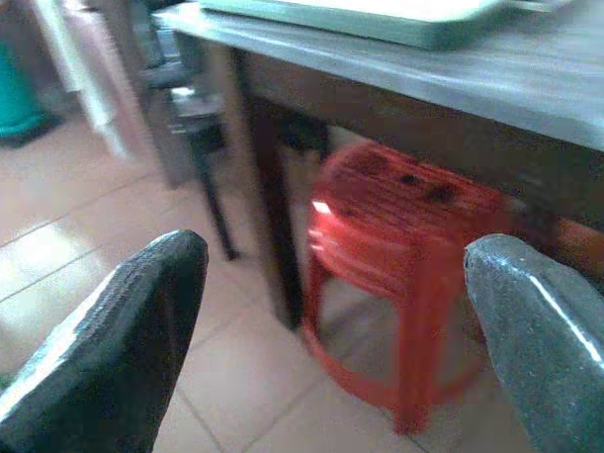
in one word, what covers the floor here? tiles
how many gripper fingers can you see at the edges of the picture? two of them
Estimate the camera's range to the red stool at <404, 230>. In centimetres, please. I'd say 51.8 cm.
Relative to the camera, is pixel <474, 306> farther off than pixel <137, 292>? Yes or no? yes
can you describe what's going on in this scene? a gripper is pointed at a red plastic stool tucked under a table with a grey top and dark wooden legs. part of a green-edged item sits on the table, and the tiled floor stretches off to the left, where something teal and some hanging cloth can be seen. the picture is a bit blurry.
